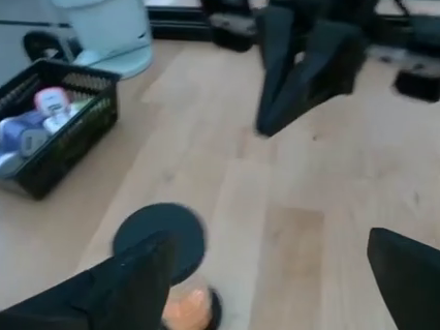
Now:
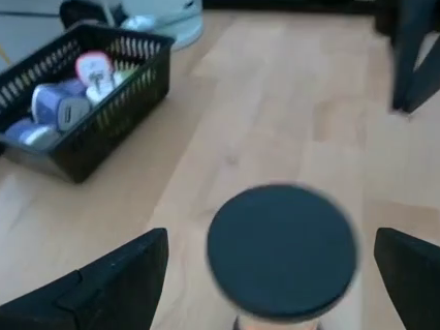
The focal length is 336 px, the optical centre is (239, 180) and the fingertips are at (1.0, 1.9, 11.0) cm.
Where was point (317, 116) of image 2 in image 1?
[240, 137]
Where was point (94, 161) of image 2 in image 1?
[52, 181]
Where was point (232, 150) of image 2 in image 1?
[170, 168]
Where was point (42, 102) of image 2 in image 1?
[7, 133]
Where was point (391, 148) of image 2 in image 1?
[297, 163]
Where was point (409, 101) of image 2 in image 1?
[267, 129]
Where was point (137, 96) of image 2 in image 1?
[90, 124]
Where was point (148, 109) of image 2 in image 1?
[101, 132]
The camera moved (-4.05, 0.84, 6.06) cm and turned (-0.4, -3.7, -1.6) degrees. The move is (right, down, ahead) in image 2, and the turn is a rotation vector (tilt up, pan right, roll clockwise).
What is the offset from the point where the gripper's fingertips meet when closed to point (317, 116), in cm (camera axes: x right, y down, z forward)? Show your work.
Match in image 1: (240, 137)
Lens distortion: small
Without the rotation = (240, 137) rotated by (0.4, 3.7, 1.6) degrees = (263, 135)
Parallax in x = 263 - 317 = -54 px
Pixels from centre = 263 - 239 = 24 px
Depth = (focal length × move right - pixels from centre × move ahead) / parallax = (336 × (-4.05) - 24 × 6.06) / (-54) = (-1360.8 - 145.44) / (-54) = -1506.24 / (-54) = 27.9 cm
Right of the camera = (x - centre x) × depth / focal length = (317 - 239) × 27.9 / 336 = 6.5 cm
Down from the camera = (y - centre y) × depth / focal length = (116 - 180) × 27.9 / 336 = -5.3 cm
Offset = (right, down, depth) - fingertips = (6.5, -5.3, 27.9) - (1.0, 1.9, 11.0) = (5.5, -7.2, 16.9) cm
Between the fingers? no
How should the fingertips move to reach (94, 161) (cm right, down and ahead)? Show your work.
Match in image 1: (52, 181)
Lens distortion: small, but there's too little parallax to triangulate reliably
Estimated depth ≈ 25.7 cm
Right of the camera = (x - centre x) × depth / focal length = (94 - 239) × 25.7 / 336 = -11.1 cm
Down from the camera = (y - centre y) × depth / focal length = (161 - 180) × 25.7 / 336 = -1.5 cm
Offset = (right, down, depth) - fingertips = (-11.1, -1.5, 25.7) - (1.0, 1.9, 11.0) = (-12.1, -3.4, 14.7) cm
Between the fingers? no
